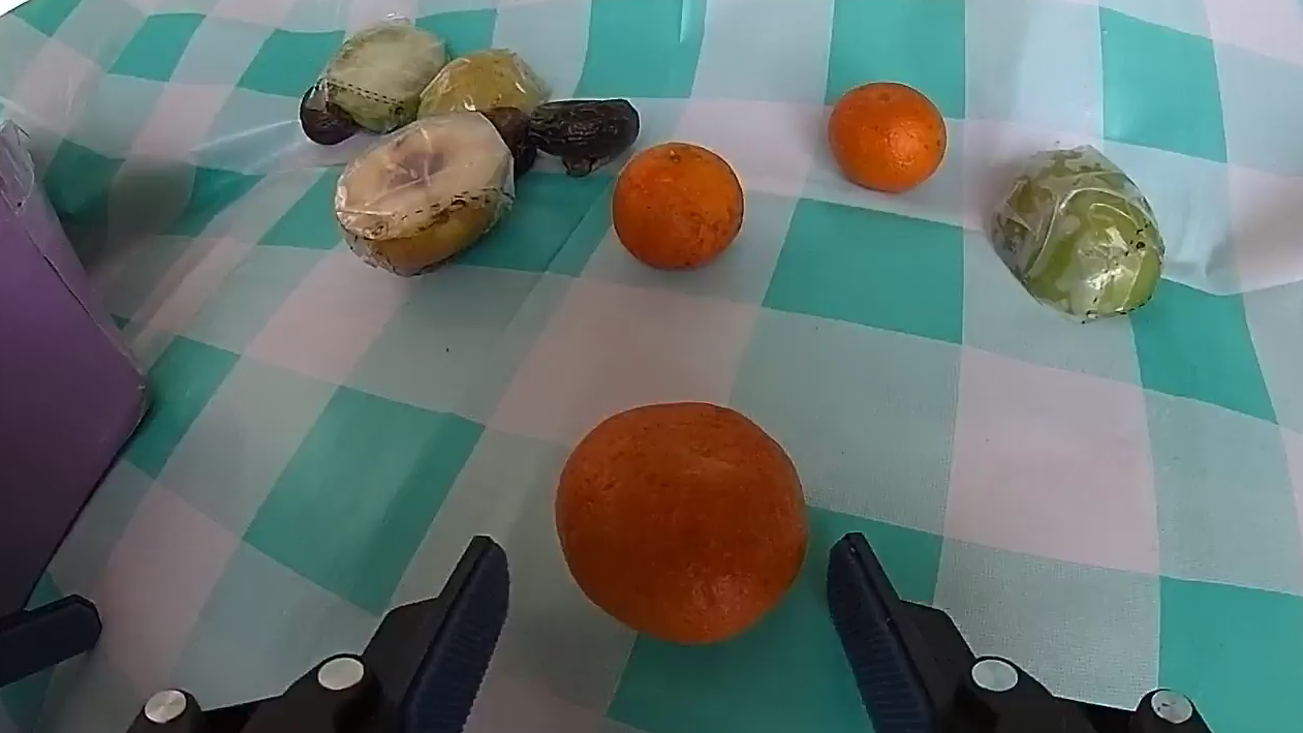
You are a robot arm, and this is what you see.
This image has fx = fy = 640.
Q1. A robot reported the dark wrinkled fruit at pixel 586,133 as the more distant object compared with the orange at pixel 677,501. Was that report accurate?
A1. yes

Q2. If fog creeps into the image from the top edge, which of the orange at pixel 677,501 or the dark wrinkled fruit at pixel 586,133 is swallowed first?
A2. the dark wrinkled fruit

